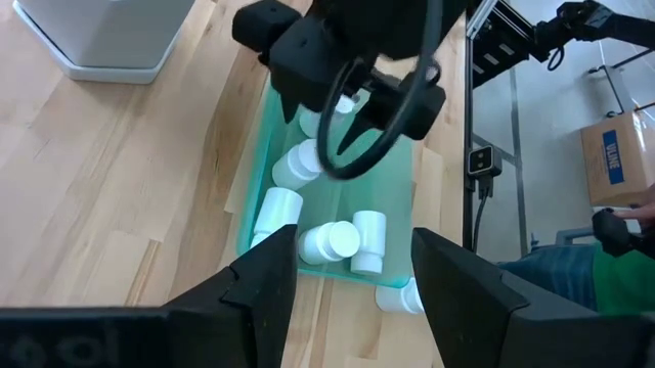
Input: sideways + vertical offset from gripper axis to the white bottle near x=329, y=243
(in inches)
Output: left 0.5 / down 4.2
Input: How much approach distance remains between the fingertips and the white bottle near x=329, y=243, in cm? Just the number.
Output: 18.7
